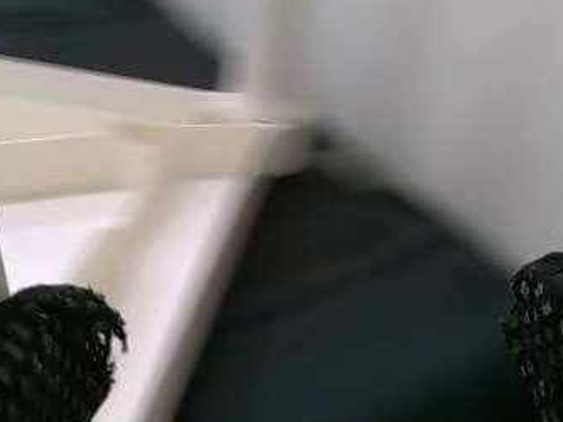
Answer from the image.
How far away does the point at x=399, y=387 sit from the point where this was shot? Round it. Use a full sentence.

The z-distance from the camera to the point at x=399, y=387 is 27 centimeters.

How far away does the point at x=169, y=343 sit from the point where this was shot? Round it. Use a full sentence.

The z-distance from the camera to the point at x=169, y=343 is 26 centimeters.

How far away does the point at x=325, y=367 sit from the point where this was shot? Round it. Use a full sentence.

The z-distance from the camera to the point at x=325, y=367 is 27 centimeters.

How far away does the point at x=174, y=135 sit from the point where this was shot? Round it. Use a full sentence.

The z-distance from the camera to the point at x=174, y=135 is 37 centimeters.

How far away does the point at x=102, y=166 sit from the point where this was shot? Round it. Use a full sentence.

The z-distance from the camera to the point at x=102, y=166 is 36 centimeters.

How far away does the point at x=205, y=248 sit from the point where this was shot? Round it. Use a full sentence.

The z-distance from the camera to the point at x=205, y=248 is 32 centimeters.

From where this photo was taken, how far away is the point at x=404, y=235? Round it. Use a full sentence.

The camera is separated from the point at x=404, y=235 by 36 centimeters.

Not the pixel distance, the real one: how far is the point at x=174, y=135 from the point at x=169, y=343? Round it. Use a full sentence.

distance from the point at x=174, y=135 to the point at x=169, y=343 is roughly 15 centimeters

